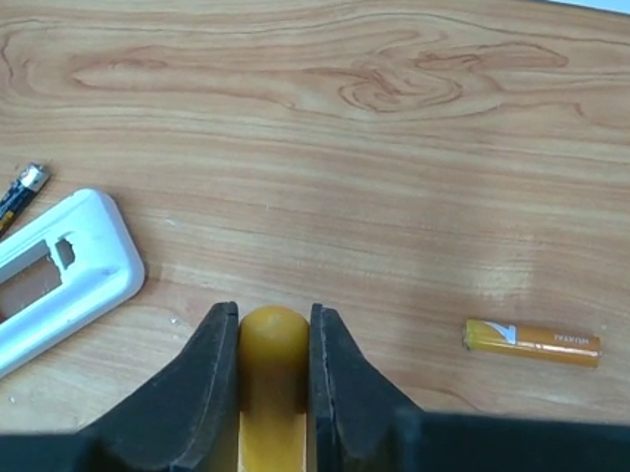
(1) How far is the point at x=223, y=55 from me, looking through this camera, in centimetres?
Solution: About 26.7 centimetres
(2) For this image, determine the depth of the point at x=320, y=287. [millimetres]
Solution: About 241 millimetres
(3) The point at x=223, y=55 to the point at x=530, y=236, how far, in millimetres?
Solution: About 143 millimetres
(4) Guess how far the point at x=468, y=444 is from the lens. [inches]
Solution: About 1.4 inches
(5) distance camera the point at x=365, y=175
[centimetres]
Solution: About 24.4 centimetres
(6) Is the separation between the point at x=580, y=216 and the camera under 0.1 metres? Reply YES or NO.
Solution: NO
